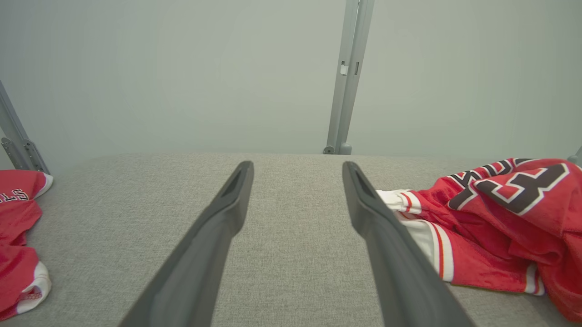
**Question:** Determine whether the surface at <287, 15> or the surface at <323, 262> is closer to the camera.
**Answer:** the surface at <323, 262>

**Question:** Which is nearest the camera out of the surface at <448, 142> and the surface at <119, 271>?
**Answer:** the surface at <119, 271>

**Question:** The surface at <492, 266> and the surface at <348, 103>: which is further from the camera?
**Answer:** the surface at <348, 103>

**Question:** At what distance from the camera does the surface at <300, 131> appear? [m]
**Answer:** 0.701 metres

